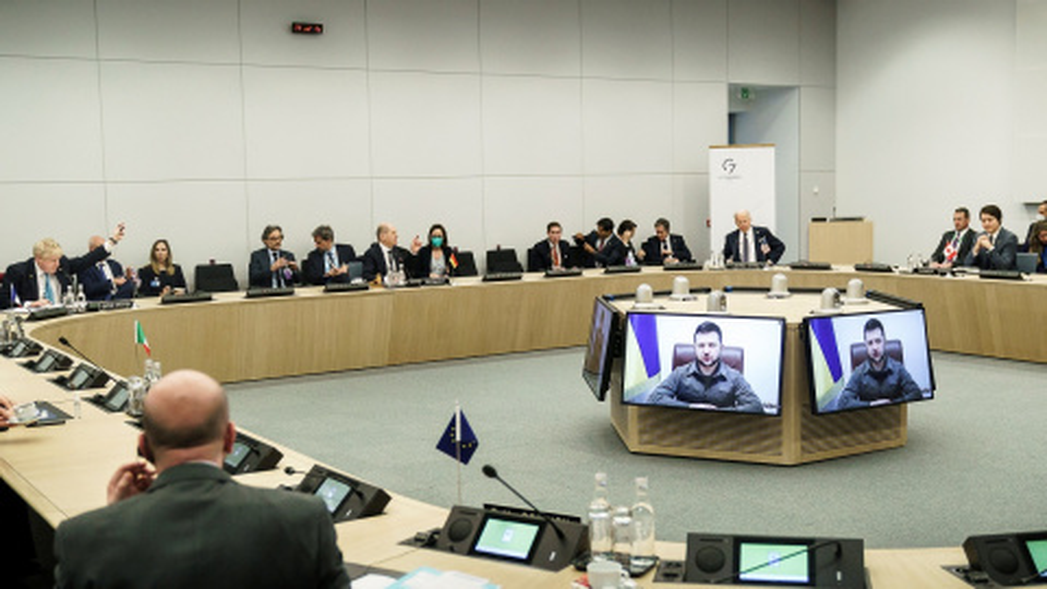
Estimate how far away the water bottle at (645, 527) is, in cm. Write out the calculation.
Endpoints: (643, 476), (644, 566)
Physical size ~ 25.7 cm
Apparent size = sqrt((644 - 643)**2 + (566 - 476)**2) = 90 px
Focal length ~ 1090 px
Distance = focal length * physical size / apparent size = 1090 * 25.7 / 90 = 311.3 cm
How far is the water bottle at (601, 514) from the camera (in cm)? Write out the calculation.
Endpoints: (598, 472), (601, 556)
Physical size ~ 24.4 cm
Apparent size = sqrt((601 - 598)**2 + (556 - 472)**2) = 84 px
Distance = focal length * physical size / apparent size = 1090 * 24.4 / 84 = 316.6 cm
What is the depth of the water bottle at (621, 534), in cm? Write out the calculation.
Endpoints: (623, 506), (623, 566)
Physical size ~ 17.5 cm
Apparent size = 566 - 506 = 60 px
Distance = focal length * physical size / apparent size = 1090 * 17.5 / 60 = 317.9 cm
